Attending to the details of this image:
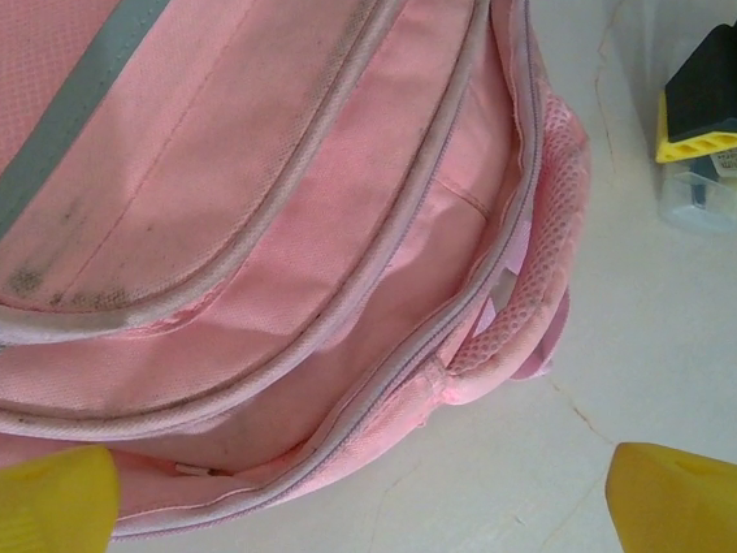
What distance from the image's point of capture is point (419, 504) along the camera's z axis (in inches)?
8.63

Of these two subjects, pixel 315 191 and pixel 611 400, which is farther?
pixel 611 400

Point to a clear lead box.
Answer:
(701,202)

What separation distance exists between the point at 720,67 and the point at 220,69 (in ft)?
0.782

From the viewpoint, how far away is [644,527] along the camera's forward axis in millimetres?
85

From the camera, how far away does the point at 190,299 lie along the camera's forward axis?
0.125 metres

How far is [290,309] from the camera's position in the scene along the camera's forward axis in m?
0.144

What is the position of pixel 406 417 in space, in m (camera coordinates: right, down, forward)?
(0.012, 0.046, 0.169)

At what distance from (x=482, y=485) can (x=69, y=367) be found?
0.177 metres

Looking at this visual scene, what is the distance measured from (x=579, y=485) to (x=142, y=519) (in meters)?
0.194

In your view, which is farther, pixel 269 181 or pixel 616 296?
pixel 616 296

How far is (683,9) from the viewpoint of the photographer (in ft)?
1.193

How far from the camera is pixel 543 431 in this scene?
9.62 inches

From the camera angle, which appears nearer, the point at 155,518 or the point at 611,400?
the point at 155,518

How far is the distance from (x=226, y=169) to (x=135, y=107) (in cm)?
2.7

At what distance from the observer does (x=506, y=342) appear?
179 millimetres

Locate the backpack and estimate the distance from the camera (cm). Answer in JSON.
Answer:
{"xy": [261, 204], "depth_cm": 13.1}

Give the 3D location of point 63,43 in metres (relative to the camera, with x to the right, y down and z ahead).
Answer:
(-0.079, -0.060, 0.129)

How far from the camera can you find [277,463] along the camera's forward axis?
0.506 ft
